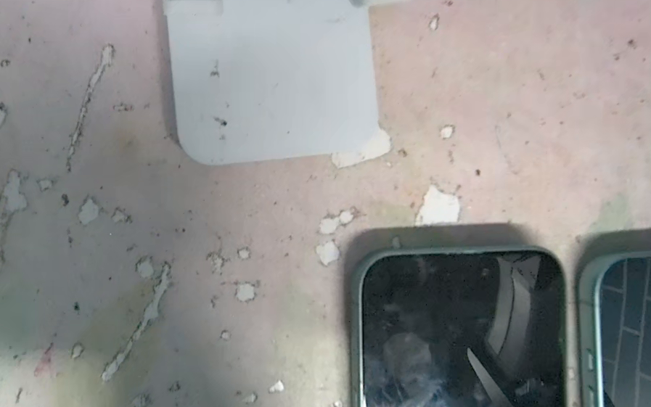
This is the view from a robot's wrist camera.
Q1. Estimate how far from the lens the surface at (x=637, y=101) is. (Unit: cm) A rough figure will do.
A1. 21 cm

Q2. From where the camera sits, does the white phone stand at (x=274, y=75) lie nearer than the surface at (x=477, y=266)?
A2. Yes

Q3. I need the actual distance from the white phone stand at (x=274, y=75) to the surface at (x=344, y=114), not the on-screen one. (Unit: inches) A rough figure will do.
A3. 1 in

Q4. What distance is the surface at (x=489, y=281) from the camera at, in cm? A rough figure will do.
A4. 18 cm

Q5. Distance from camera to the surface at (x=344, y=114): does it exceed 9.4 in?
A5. No

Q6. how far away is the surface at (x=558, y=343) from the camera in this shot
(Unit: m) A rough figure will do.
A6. 0.19 m

